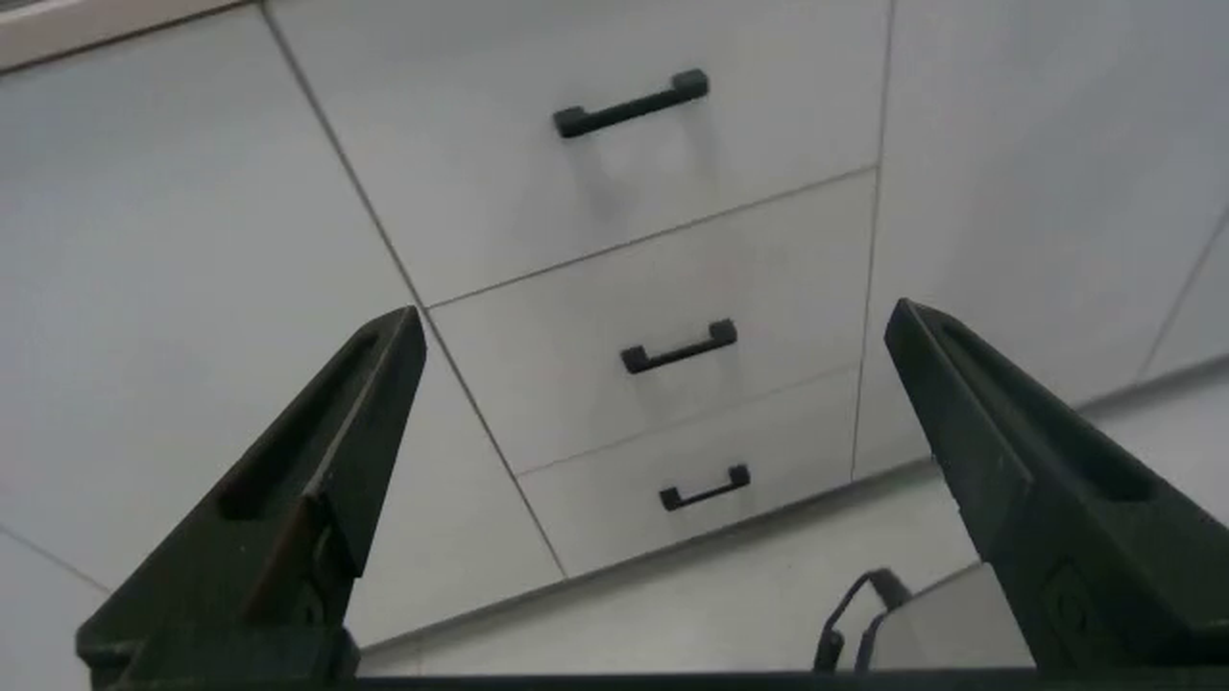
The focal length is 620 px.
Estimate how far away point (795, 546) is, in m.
0.82
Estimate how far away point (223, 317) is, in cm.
41.8
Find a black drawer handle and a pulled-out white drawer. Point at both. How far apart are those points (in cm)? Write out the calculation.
Black drawer handle: pixel (740, 476), depth: about 68.3 cm
Pulled-out white drawer: pixel (771, 448), depth: about 68.8 cm
Offset across the image: about 4.7 cm
Depth offset = 68.8 - 68.3 = 0.5 cm
Straight-line distance = sqrt(offset across the image^2 + depth offset^2) = sqrt(4.7^2 + 0.5^2) = 4.7 cm
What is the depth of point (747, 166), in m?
0.45
